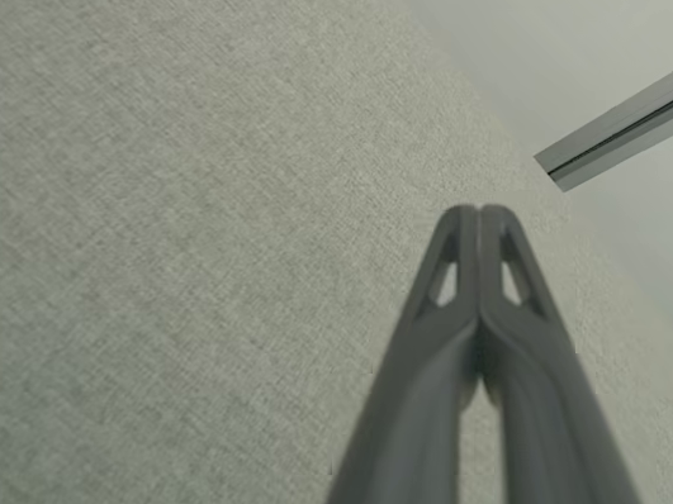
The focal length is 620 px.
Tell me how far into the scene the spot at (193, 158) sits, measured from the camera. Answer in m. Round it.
It's about 0.21m away.
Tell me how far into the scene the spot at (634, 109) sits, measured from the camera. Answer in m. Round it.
It's about 0.64m away.
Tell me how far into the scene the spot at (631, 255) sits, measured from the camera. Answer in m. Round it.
It's about 0.75m away.
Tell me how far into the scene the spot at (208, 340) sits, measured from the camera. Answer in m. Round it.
It's about 0.19m away.
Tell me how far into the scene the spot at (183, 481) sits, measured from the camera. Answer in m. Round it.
It's about 0.17m away.
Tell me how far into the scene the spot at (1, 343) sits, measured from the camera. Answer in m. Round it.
It's about 0.16m away.
